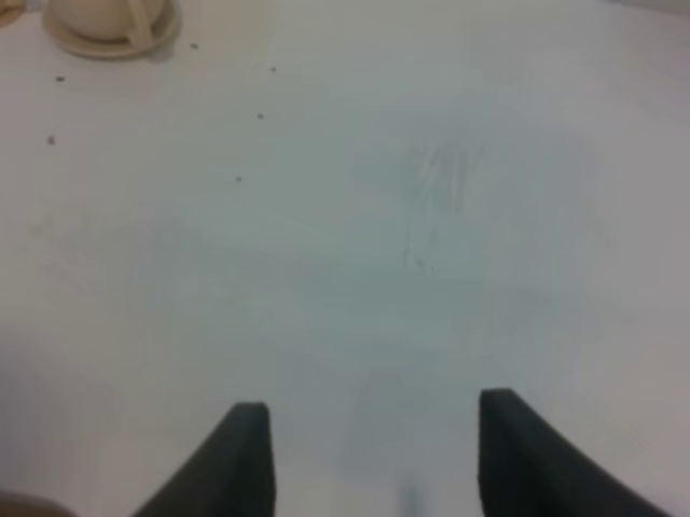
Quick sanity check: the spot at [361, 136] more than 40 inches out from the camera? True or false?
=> false
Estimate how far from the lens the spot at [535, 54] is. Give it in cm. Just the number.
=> 61.4
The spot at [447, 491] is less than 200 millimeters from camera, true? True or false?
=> false
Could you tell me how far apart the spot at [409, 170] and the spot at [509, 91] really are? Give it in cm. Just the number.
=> 14.2
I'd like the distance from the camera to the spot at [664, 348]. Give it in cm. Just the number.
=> 43.2
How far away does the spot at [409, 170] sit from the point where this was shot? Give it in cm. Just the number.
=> 50.6
